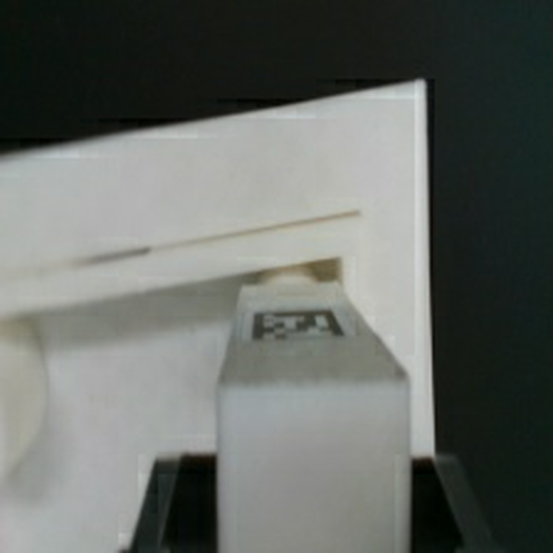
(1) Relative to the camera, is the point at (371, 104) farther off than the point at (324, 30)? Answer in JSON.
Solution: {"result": false}
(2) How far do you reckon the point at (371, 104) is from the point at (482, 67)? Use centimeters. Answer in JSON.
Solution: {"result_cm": 5}
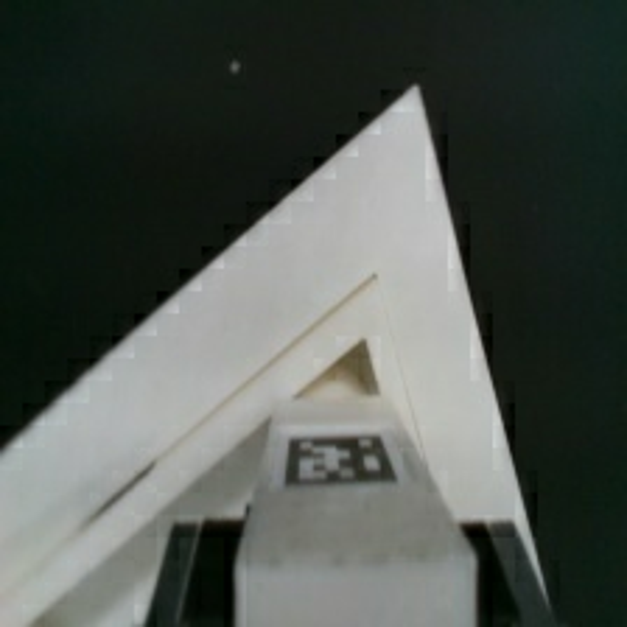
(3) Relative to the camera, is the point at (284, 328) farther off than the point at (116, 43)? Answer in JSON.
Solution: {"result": false}
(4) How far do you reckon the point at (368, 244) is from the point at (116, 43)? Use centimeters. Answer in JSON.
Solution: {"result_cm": 9}
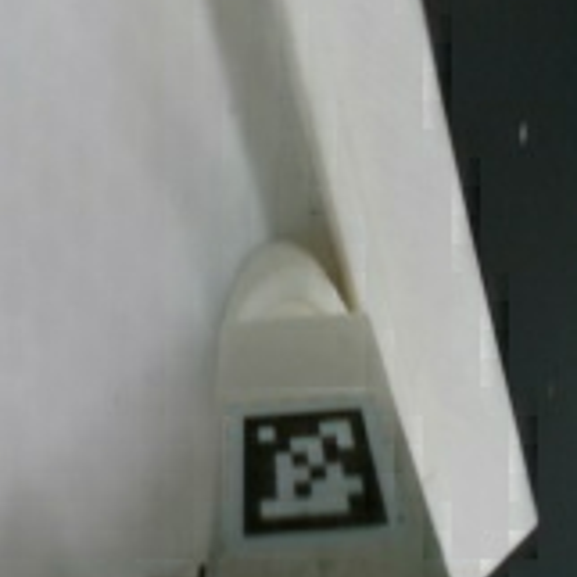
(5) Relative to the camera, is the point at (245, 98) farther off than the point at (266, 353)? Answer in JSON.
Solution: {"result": true}
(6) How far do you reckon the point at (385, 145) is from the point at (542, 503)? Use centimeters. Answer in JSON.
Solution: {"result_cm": 9}
